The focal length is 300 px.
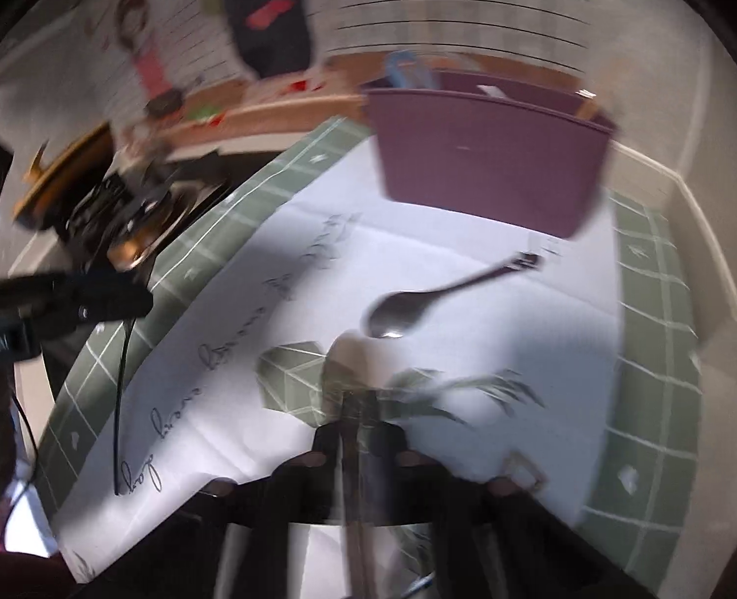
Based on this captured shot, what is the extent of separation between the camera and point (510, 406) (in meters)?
0.141

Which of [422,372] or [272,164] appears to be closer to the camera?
[422,372]

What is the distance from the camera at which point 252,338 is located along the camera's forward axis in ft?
0.625

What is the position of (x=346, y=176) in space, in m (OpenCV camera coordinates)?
(-0.022, -0.128, 0.298)

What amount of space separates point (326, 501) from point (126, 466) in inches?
7.38

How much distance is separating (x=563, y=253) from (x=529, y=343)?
9.4 cm

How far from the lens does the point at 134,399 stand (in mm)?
168

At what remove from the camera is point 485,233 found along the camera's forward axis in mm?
222

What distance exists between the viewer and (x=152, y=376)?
0.179 meters

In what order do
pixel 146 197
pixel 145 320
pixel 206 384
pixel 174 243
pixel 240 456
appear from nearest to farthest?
1. pixel 240 456
2. pixel 206 384
3. pixel 145 320
4. pixel 174 243
5. pixel 146 197

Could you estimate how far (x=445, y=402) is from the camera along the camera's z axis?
5.86 inches

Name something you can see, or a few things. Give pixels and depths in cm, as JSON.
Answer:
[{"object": "purple utensil caddy", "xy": [490, 158], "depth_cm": 18.9}, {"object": "shiny metal spoon", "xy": [398, 312], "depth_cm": 18.7}]

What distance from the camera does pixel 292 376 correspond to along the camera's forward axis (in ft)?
0.557

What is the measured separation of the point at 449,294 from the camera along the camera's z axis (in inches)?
7.50

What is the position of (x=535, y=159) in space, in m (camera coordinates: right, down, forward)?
(0.116, -0.099, 0.172)

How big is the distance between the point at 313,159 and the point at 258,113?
0.214 metres

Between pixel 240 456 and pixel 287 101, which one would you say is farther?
pixel 287 101

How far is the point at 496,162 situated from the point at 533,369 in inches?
5.65
